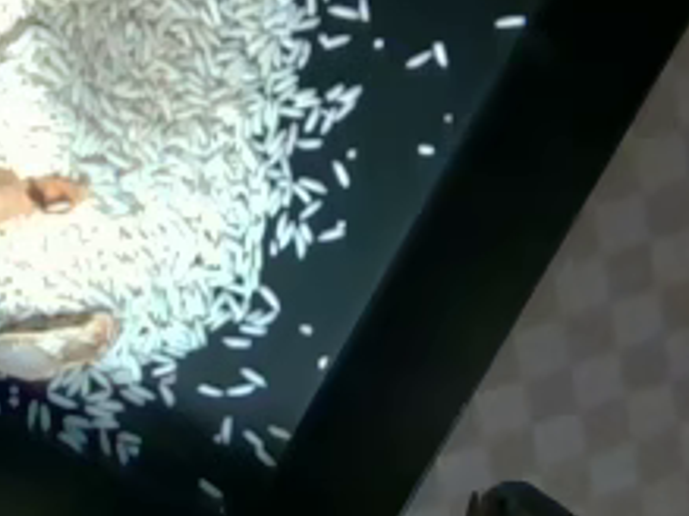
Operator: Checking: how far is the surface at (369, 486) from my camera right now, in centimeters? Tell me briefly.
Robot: Seen from the camera, the surface at (369, 486) lies at a depth of 22.4 centimeters.
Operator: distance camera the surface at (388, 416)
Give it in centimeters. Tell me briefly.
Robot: Measured from the camera, the surface at (388, 416) is 22.9 centimeters away.
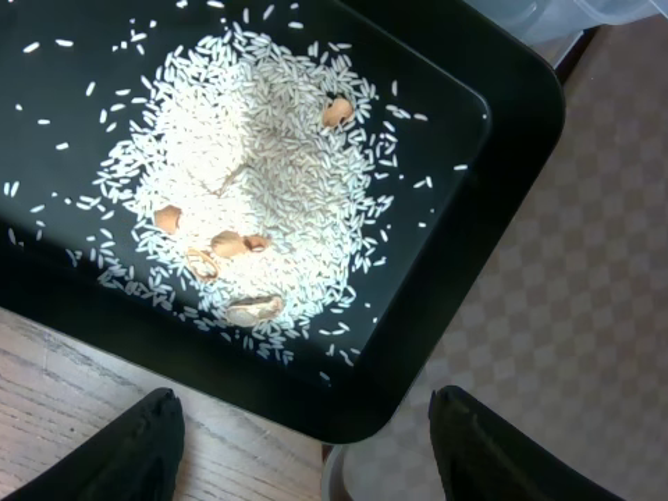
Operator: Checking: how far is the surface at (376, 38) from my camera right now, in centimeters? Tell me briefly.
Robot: Seen from the camera, the surface at (376, 38) lies at a depth of 20.8 centimeters.
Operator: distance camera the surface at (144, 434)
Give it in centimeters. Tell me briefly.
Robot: Measured from the camera, the surface at (144, 434) is 7.2 centimeters away.
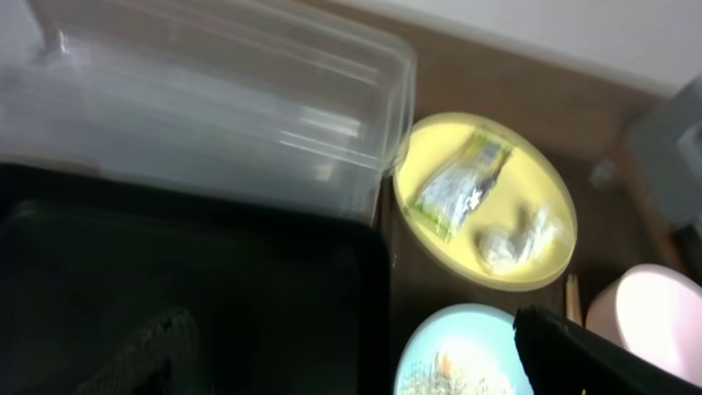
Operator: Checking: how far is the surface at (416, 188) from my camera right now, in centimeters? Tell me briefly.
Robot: Seen from the camera, the surface at (416, 188) lies at a depth of 33.4 centimeters.
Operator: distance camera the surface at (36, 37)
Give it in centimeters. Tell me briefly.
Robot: Measured from the camera, the surface at (36, 37) is 29.7 centimeters away.
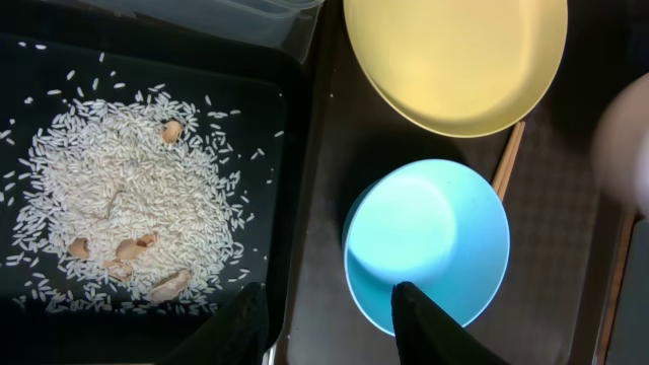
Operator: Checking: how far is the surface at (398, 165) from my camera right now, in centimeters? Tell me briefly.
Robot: Seen from the camera, the surface at (398, 165) lies at a depth of 25.5 centimeters.
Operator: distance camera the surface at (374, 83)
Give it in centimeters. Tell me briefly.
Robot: Measured from the camera, the surface at (374, 83) is 23.2 centimeters away.
